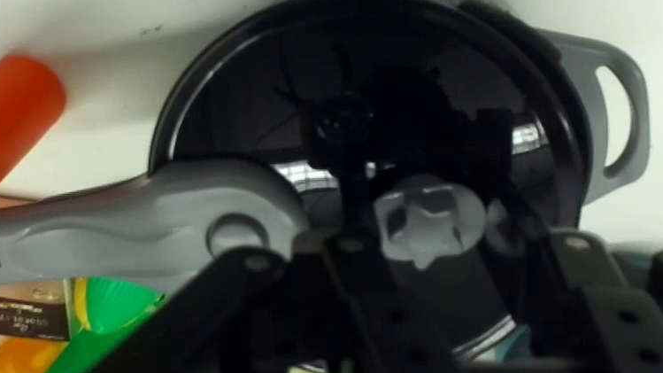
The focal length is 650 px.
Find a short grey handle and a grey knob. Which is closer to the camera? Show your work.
Short grey handle: at (639, 115), depth: about 18.9 cm
Grey knob: at (429, 224), depth: about 15.8 cm
Compare the depths: 15.8 < 18.9
Closer: grey knob
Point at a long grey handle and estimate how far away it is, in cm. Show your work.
Position in the image: (112, 230)
Edge pixels: (116, 183), (142, 285)
Apparent size = sqrt((142 - 116)^2 + (285 - 183)^2) = 105 px
True size: about 3.1 cm
Depth = focal length * true size / apparent size = 650 * 3.1 / 105 = 19.2 cm
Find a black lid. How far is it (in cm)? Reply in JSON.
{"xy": [369, 62], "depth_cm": 18.0}
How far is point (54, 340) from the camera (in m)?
0.330
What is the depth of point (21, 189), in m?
0.314
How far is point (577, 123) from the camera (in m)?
0.181
